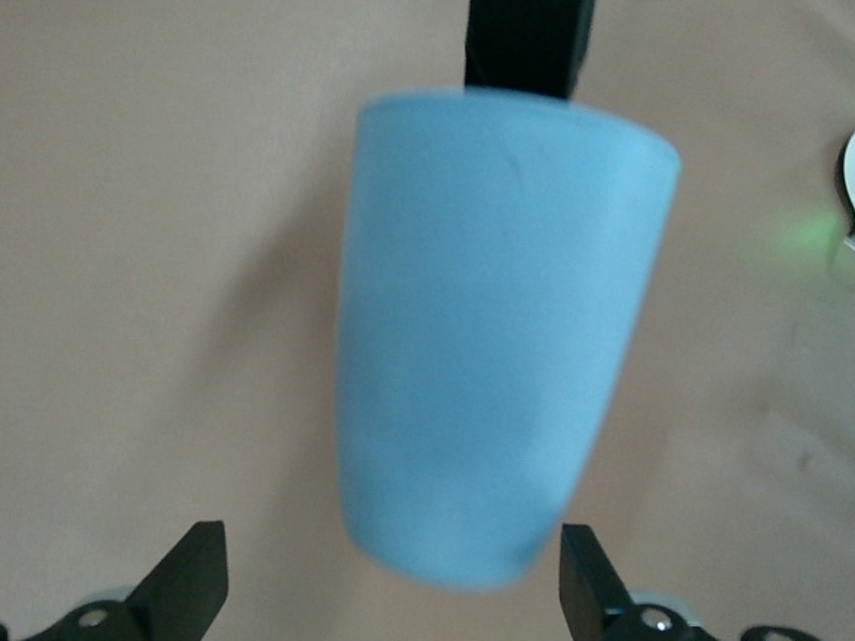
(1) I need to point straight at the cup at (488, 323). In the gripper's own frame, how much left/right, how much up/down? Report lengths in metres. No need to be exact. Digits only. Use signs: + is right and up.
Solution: [0.03, 0.07]
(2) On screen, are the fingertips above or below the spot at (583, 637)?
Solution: above
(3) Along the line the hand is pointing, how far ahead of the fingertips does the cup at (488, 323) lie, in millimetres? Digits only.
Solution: 38
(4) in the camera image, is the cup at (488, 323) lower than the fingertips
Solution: no
